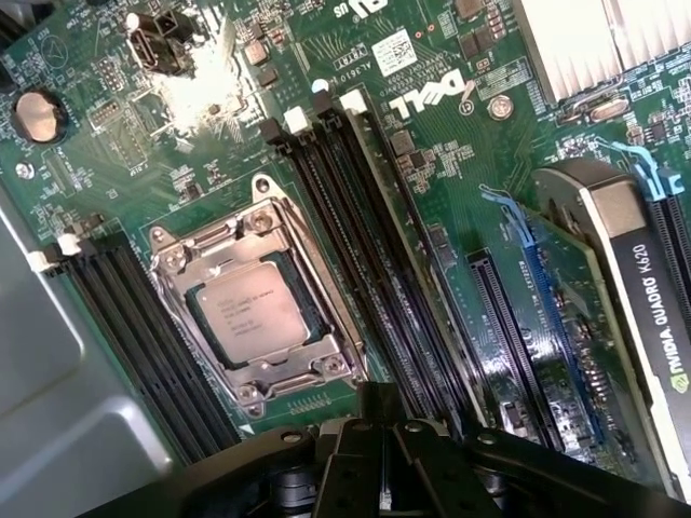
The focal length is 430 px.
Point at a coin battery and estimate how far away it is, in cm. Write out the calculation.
Location: (35, 118)
Endpoints: (40, 87), (40, 142)
Apparent span = 142 − 87 = 55 px
Actual span ≈ 2.3 cm
Distance from the camera = focal length × actual span / apparent span = 430 × 2.3 / 55 = 18.0 cm
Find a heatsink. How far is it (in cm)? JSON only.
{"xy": [605, 49], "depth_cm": 12.8}
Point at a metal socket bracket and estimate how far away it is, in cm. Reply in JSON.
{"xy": [179, 254], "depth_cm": 18.4}
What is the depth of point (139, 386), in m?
0.214
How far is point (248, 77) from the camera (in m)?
0.161
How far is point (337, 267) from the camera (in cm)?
17.5
